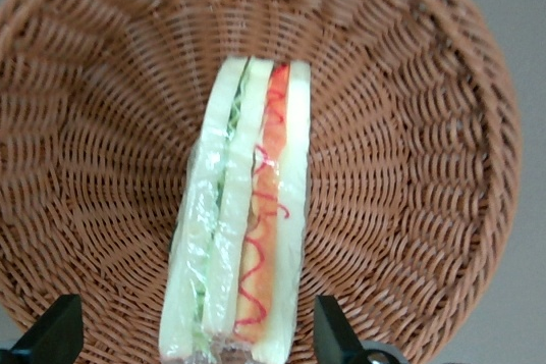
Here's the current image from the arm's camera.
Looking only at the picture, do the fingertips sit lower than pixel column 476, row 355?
No.

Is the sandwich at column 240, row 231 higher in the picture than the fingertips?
Yes.

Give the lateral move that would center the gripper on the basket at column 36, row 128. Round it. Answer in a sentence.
Compared with the fingertips, the basket at column 36, row 128 sits off to the side by 10cm to the left.

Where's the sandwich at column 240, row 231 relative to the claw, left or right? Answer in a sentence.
To grasp the sandwich at column 240, row 231, the jaws have to slide right.

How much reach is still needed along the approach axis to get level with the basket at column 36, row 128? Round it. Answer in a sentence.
Moving straight along its axis, the tool tip reaches the level of the basket at column 36, row 128 after 8cm.

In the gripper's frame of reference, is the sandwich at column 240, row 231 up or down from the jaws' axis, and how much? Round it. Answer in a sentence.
In the end effector's frame, the sandwich at column 240, row 231's up/down displacement from the approach line is 3cm up.

